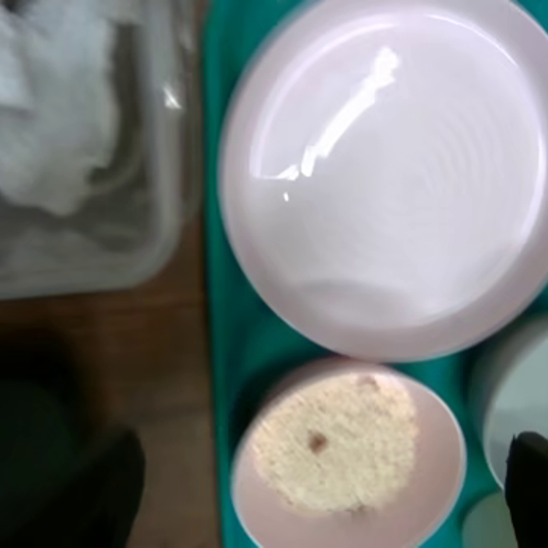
Input: How far vertically does the white bowl at (405,145) sit from the gripper's forward line, in the gripper's own frame (centimetres)? Round it. Just the number. Use signs: + is down.
Output: -2
Input: Moving forward 30 centimeters along where it's aimed, does the hand stay short of the white bowl at (405,145)?
Output: No.
Input: How far sideways must you move the gripper to be aligned with the white bowl at (405,145) (centimetres)? Round it. Just the number. Positive means left.
Output: -4
